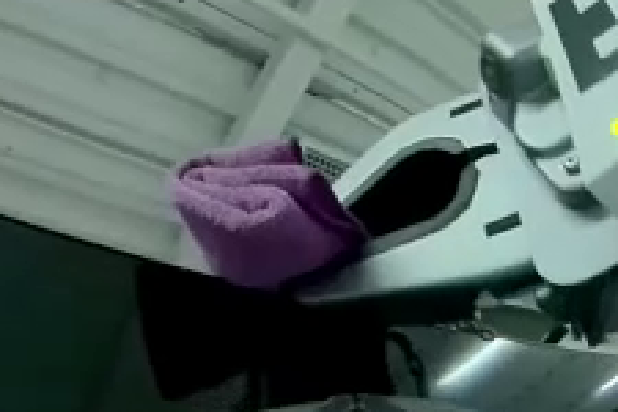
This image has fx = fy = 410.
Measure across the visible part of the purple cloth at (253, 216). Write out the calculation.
Physical size ≈ 4.8 cm
Edges: (200, 243), (325, 181)
Apparent size = √((325 − 200)² + (243 − 181)²) = 140 px
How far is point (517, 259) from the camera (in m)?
0.121
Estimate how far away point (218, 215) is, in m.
0.129
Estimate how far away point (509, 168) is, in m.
0.138
